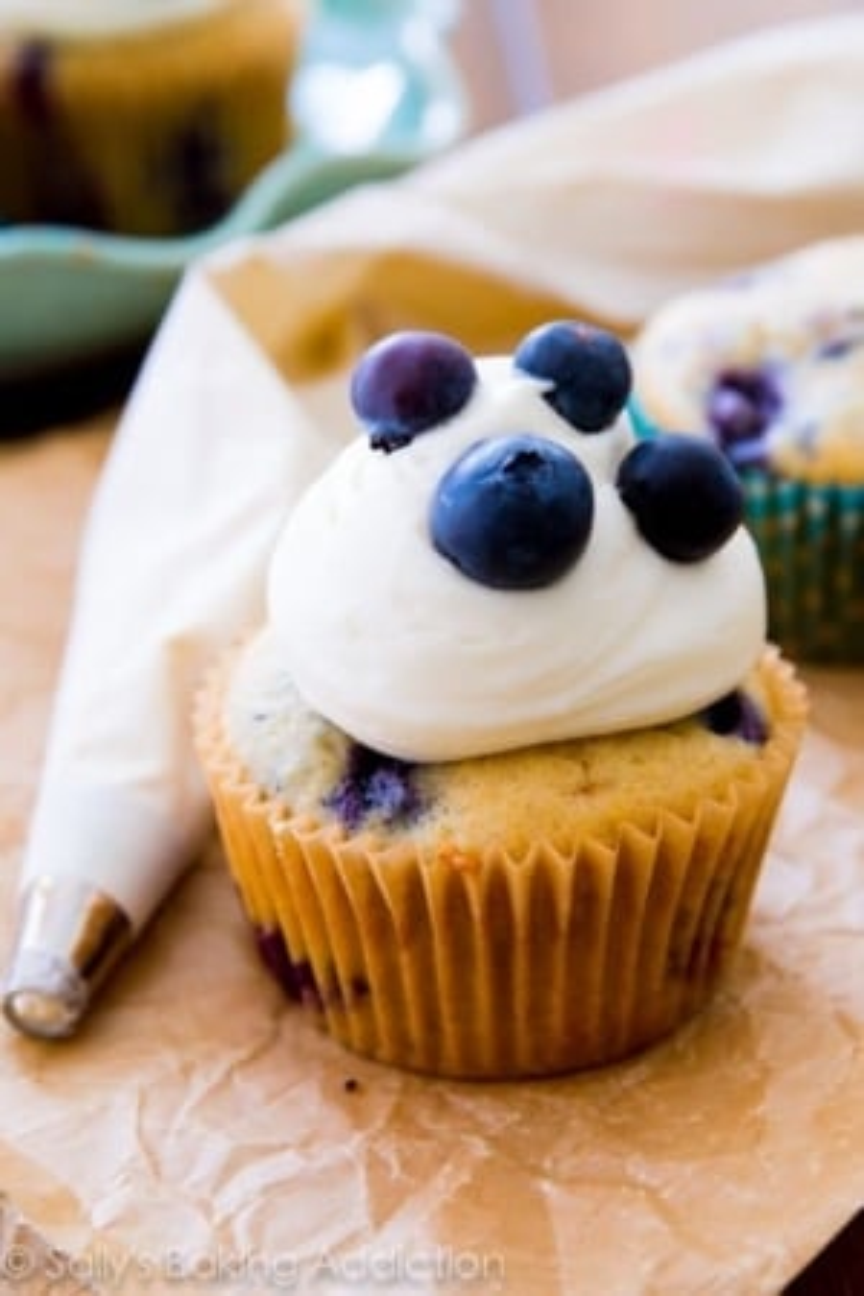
In reality, the blueberry at (514, 511) is 0.018 meters wide.
The distance from the camera to the blueberry at (514, 511) is 0.356 meters.
From the image, the width of the cupcake at (502, 718) is estimated at 0.067 meters.
